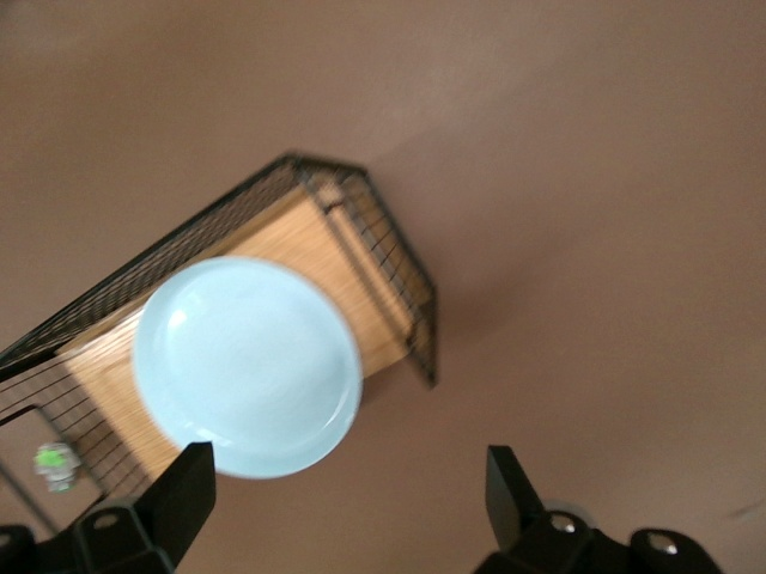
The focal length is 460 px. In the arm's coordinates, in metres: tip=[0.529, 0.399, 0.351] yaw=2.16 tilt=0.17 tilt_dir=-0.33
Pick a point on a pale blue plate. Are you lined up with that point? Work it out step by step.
Pale blue plate: pixel (245, 355)
Going straight down, the gripper lands at: (404, 312)
Offset right in the image ≈ -0.126 m
Offset up in the image ≈ -0.037 m
Image right, in the arm's axes = (cos(yaw), sin(yaw)) = (cos(2.16), sin(2.16)) = (-0.556, 0.831)
Image up, in the arm's axes = (-sin(yaw), cos(yaw)) = (-0.831, -0.556)
Move = offset right × image right + offset up × image up = -0.126 × (-0.556, 0.831) + (-0.037) × (-0.831, -0.556) = (0.101, -0.084) m
Goal = tip + move = (0.529, 0.399) + (0.101, -0.084) = (0.630, 0.315) m
Length of the move = √(0.101² + (-0.084)²) = 0.131 m
Lined up (within 0.02 m)? 0.131 ≥ 0.02, so no
